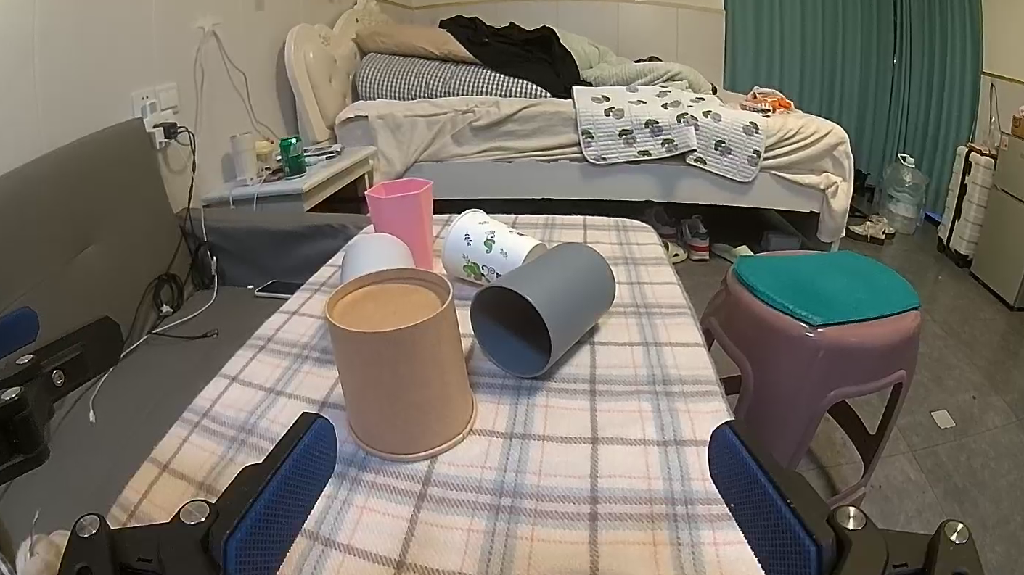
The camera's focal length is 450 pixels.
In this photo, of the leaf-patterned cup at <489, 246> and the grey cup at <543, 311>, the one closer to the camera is the grey cup.
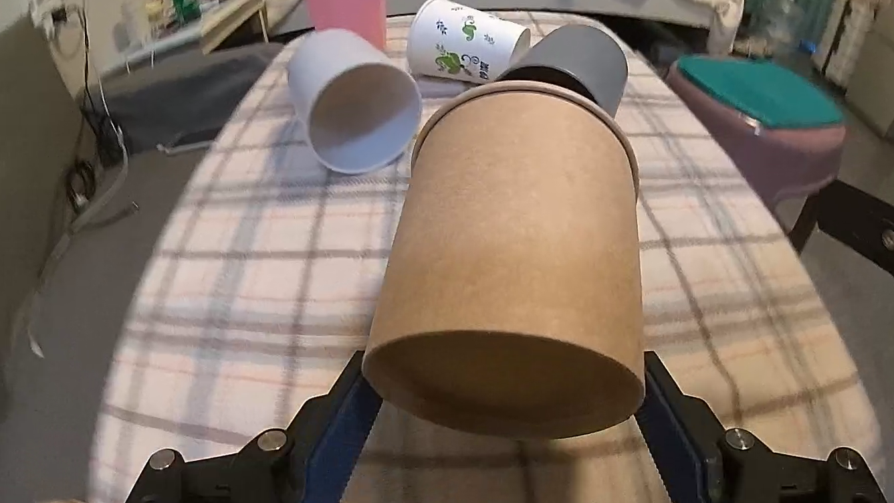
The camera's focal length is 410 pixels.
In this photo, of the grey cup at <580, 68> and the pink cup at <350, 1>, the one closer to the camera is the grey cup.
